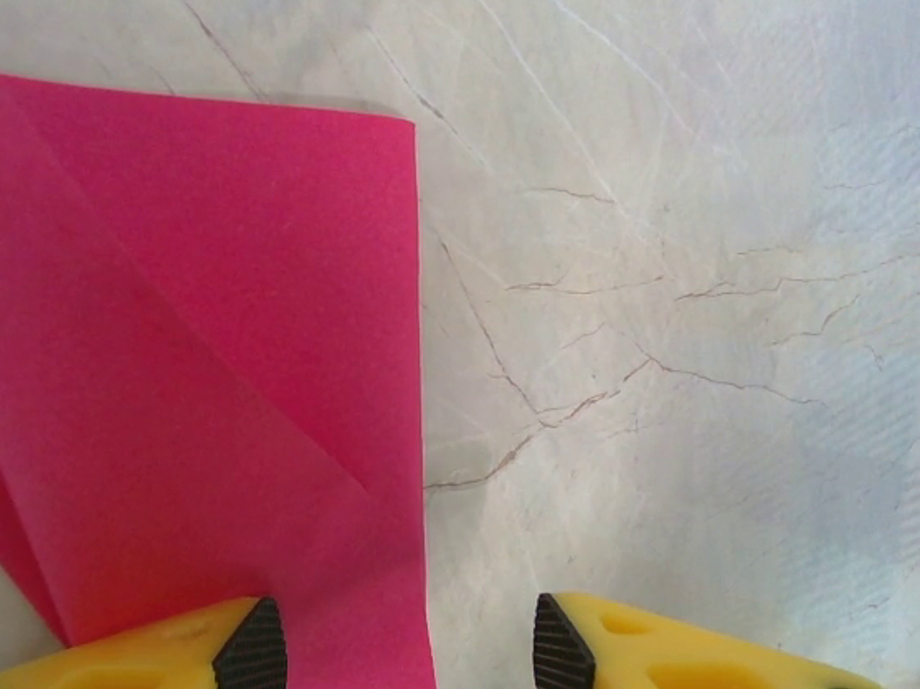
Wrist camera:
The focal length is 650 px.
Input: So how far away from us is the paper at x=208, y=346 in this picture?
Output: 83 millimeters
Input: How do I reposition the tool tip sideways and up or down so it's aimed at the paper at x=208, y=346?
Output: Left: 25 millimeters / up: 40 millimeters
